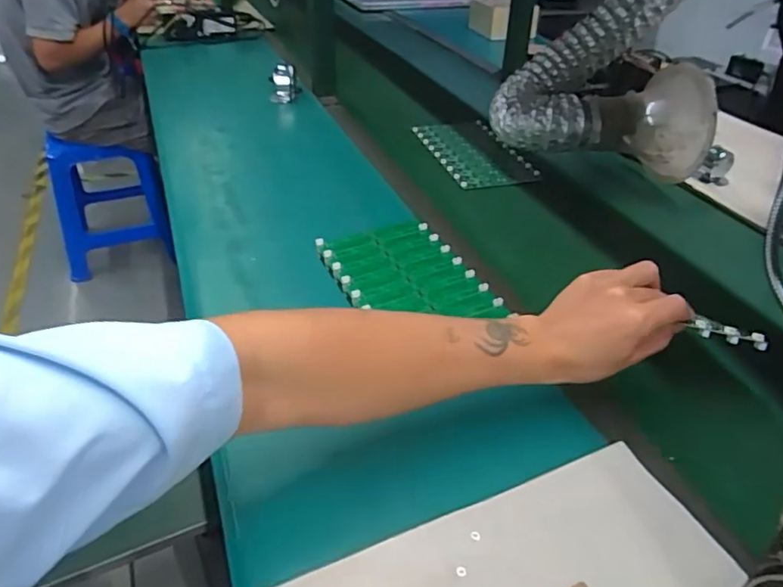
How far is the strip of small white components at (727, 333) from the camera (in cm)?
48.7
